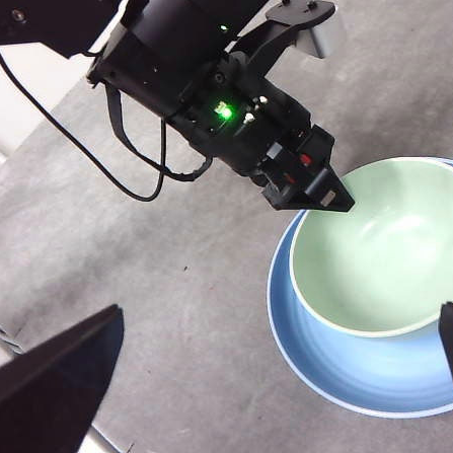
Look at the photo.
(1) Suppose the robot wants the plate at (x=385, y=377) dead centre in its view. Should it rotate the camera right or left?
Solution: Right
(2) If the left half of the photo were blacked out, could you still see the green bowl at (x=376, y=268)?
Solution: Yes
